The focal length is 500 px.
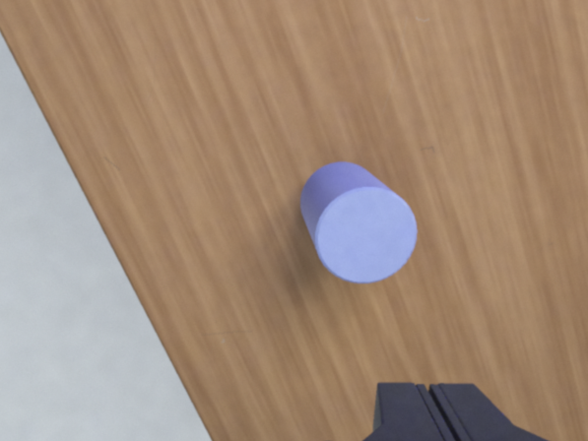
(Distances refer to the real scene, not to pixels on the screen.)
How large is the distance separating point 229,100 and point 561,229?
0.177 metres

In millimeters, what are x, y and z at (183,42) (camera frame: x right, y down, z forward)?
(-49, -79, 219)

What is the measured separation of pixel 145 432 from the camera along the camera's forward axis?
3.317ft

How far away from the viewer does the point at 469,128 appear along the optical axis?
0.242 m

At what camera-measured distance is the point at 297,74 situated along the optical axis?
0.746 feet

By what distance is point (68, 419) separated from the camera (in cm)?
98.7

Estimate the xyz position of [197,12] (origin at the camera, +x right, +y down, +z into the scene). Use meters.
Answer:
(-0.043, -0.092, 0.216)

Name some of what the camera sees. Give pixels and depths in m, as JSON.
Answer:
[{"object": "cylinder", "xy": [357, 223], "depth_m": 0.190}]

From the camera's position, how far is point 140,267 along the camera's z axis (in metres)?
0.246

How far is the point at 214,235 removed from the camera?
24.5 centimetres

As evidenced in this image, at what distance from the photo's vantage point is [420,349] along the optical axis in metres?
0.274

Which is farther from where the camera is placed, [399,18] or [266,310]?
[266,310]

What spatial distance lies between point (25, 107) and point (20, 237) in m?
0.236

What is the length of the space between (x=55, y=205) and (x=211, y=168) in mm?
736

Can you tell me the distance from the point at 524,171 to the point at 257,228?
0.132 metres

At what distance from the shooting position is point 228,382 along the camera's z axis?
0.269m
